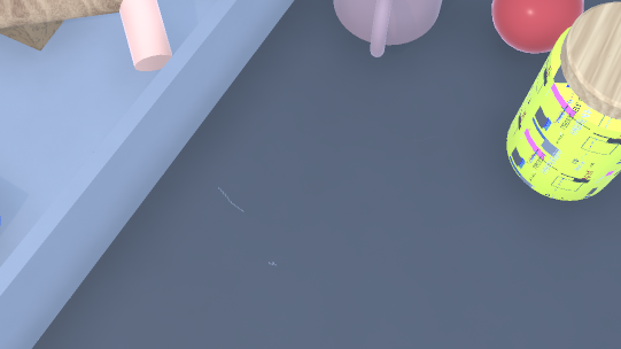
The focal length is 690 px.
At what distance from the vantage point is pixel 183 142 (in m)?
0.484

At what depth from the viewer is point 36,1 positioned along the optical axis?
0.450 m

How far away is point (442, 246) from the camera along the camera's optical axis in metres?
0.457

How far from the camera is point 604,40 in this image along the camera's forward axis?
1.200 feet

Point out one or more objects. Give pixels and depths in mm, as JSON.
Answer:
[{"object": "jar", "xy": [600, 99], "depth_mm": 354}, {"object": "hammer", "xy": [24, 5], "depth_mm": 448}]

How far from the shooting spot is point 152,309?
17.51 inches

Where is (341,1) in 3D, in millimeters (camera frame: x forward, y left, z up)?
(505, -23, 129)

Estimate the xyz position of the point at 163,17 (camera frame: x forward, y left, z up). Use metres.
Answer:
(0.528, 0.112, 0.121)

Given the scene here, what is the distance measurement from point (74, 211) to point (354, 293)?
0.585 ft

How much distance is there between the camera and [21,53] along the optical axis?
517 mm

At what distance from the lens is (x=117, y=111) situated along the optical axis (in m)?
0.497

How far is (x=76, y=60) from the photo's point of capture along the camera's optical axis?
20.25 inches
